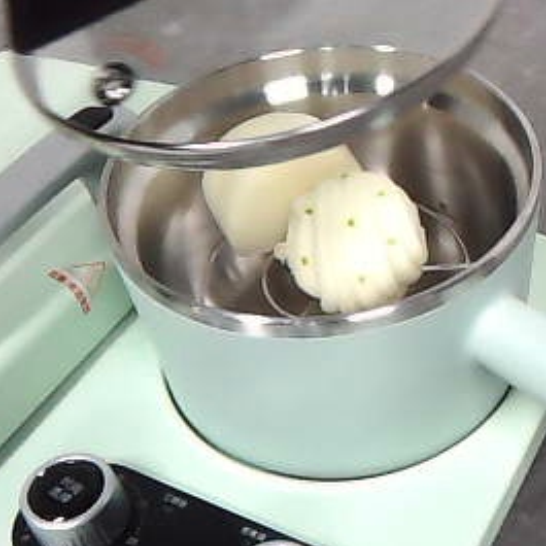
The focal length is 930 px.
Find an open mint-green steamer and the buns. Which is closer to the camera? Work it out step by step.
Open mint-green steamer: at (347, 382), depth ≈ 30.6 cm
Buns: at (310, 221), depth ≈ 34.4 cm
Depths: 30.6 < 34.4
Answer: open mint-green steamer
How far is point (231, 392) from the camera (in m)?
0.319
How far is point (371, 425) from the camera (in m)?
0.327
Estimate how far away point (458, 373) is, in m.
0.325
